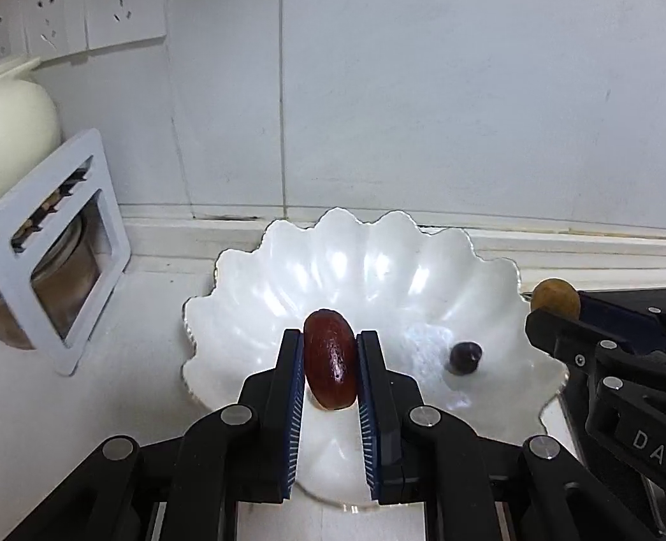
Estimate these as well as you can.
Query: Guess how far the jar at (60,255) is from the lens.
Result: 292 mm
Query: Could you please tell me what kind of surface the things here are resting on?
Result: A white countertop
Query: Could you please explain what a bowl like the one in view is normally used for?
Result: It is normally used for holding or serving food, such as fruit.
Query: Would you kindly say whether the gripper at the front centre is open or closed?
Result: It is closed around a dark red oval object, with its jaws held apart by it.
